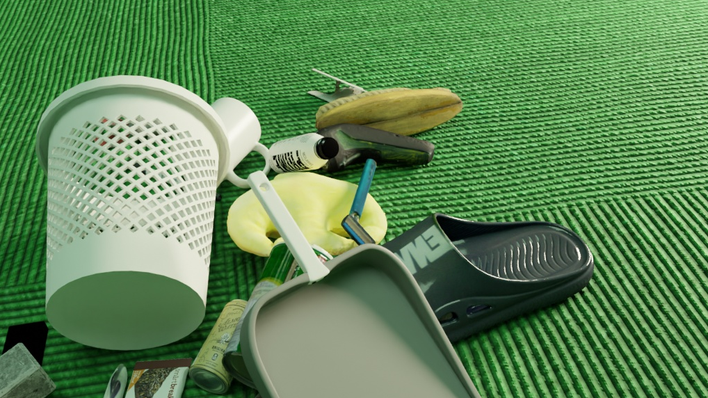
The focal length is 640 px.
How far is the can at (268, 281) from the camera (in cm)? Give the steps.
Edges: (312, 245), (233, 378)
Actual span ≈ 13.5 cm
Apparent span = √((312 - 233)² + (378 - 245)²) = 155 px
Distance from the camera = focal length × actual span / apparent span = 640 × 13.5 / 155 = 55.7 cm
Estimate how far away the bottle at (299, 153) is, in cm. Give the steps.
Edges: (269, 157), (339, 148)
Actual span ≈ 8.1 cm
Apparent span = √((339 - 269)² + (157 - 148)²) = 71 px
Distance from the camera = focal length × actual span / apparent span = 640 × 8.1 / 71 = 73.0 cm
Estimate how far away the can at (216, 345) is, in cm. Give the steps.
Edges: (233, 299), (215, 394)
Actual span ≈ 8.7 cm
Apparent span = √((233 - 215)² + (394 - 299)²) = 97 px
Distance from the camera = focal length × actual span / apparent span = 640 × 8.7 / 97 = 57.4 cm
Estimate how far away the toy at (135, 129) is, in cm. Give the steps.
Edges: (96, 131), (177, 131)
Actual span ≈ 10.7 cm
Apparent span = 177 - 96 = 81 px
Distance from the camera = focal length × actual span / apparent span = 640 × 10.7 / 81 = 84.5 cm
